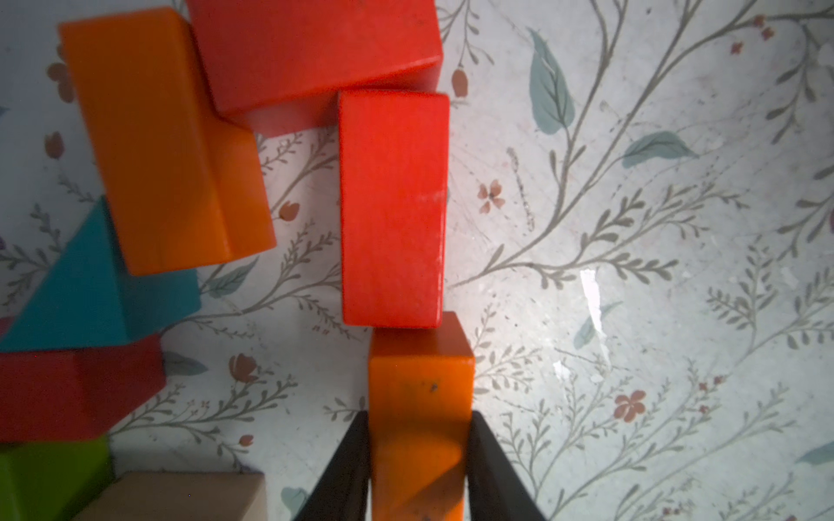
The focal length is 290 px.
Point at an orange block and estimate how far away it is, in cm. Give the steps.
Location: (419, 383)
Edge pixels: (369, 416), (471, 416)
Size in the image = 471 - 369 = 102 px
True size ≈ 2.9 cm
Distance from the camera = focal length * true size / size in the image = 290 * 2.9 / 102 = 8.2 cm
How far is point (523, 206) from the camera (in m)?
0.108
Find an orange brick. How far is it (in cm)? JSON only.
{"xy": [167, 149], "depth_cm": 7.5}
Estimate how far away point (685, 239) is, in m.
0.111
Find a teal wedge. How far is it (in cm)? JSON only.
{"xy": [90, 288], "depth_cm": 8.0}
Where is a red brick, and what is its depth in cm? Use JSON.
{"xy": [392, 208], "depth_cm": 7.9}
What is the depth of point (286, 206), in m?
0.105
